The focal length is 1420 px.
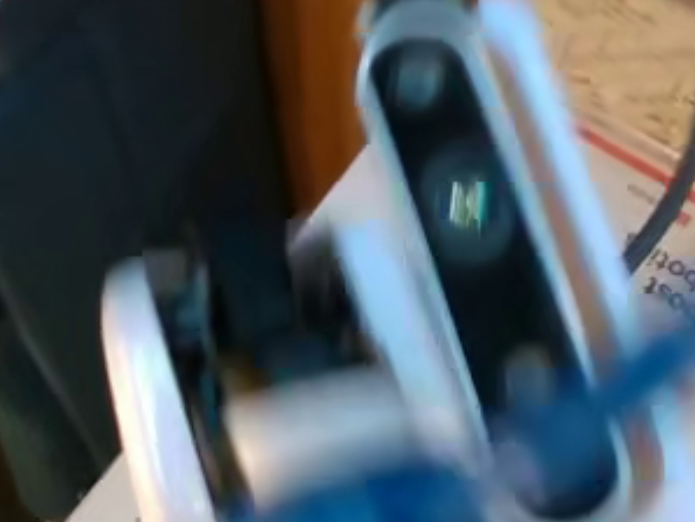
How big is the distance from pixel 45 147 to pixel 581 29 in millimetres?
964

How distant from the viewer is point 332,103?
2.611 metres

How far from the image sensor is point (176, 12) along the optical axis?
2.234m

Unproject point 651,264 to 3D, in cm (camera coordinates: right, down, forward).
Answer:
(30.1, 0.5, 145.0)

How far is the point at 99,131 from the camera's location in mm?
2190

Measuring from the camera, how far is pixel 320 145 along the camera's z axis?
2.775 m

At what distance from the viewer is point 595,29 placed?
137.3 cm

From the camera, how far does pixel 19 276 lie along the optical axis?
218.7 centimetres

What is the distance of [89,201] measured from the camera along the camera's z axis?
226.5 centimetres

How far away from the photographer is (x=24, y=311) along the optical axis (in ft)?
7.465

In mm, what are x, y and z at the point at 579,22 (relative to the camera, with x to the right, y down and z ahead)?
(216, -223, 1382)

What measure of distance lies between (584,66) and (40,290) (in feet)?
3.695

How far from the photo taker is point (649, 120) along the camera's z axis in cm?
143.5

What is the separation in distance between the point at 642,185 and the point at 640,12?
21.9 cm

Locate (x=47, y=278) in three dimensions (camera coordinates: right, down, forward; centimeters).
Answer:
(-48.1, 2.7, 226.2)
